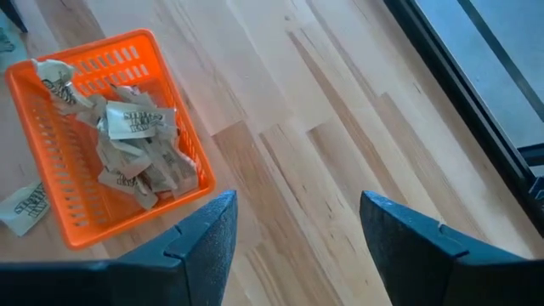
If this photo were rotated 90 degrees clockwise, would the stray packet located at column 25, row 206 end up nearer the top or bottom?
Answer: top
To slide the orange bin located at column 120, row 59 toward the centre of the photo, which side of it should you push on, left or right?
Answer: left
